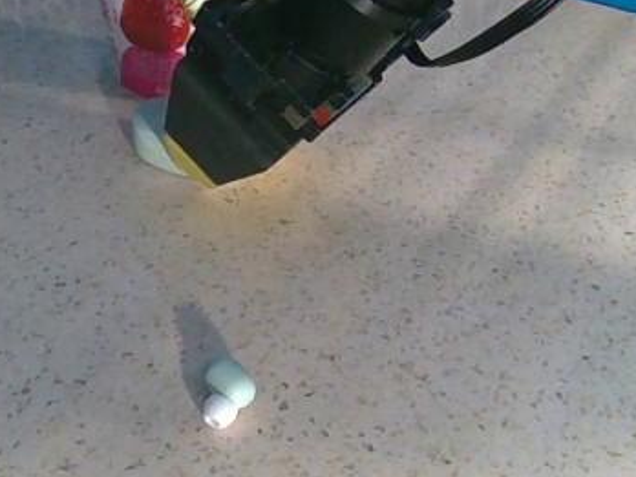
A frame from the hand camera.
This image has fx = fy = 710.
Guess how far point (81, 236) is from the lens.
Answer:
About 32.6 cm
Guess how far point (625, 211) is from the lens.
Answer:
About 39.0 cm
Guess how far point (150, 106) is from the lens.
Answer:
About 38.5 cm
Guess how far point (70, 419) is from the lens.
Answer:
About 24.8 cm
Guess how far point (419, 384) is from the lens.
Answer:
About 28.3 cm
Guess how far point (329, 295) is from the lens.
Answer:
About 31.6 cm
